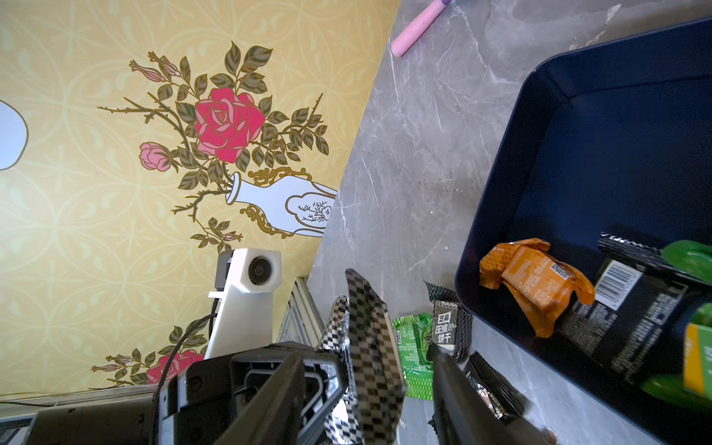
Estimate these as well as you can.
Prompt: Relative to the gripper in the camera image, which side does the orange cookie packet at (540, 280) leave unoccupied, right or left?
Response: left

Prompt: Should I advise someone starting from the orange cookie packet at (540, 280) to search to the right in the image for the green cookie packet at (411, 326)?
Response: no

Prompt: Does the orange cookie packet at (540, 280) fail to be nearer the camera than the green cookie packet at (411, 326)?
Response: no

